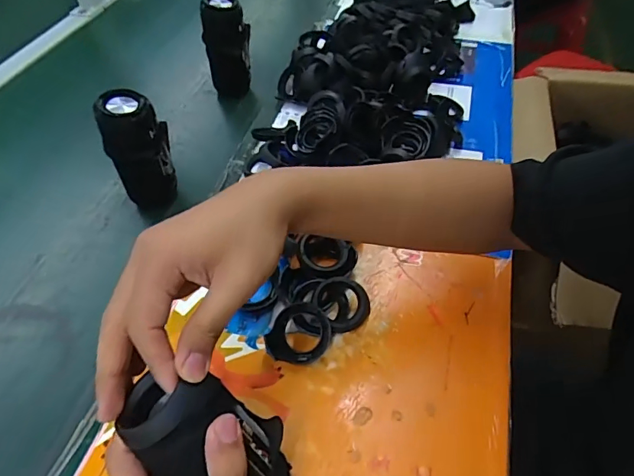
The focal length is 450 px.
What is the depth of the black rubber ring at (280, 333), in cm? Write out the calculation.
Endpoints: (264, 335), (332, 335)
Physical size ≈ 7.0 cm
Size in pixels = 332 − 264 = 68 px
Distance from the camera = focal length × physical size ÷ size in pixels = 450 × 7.0 ÷ 68 = 46.3 cm
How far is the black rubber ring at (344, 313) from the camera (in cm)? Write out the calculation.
Endpoints: (322, 280), (357, 329)
Physical size ≈ 6.4 cm
Size in pixels = √((357 − 322)² + (329 − 280)²) = 60 px
Distance from the camera = focal length × physical size ÷ size in pixels = 450 × 6.4 ÷ 60 = 48.0 cm
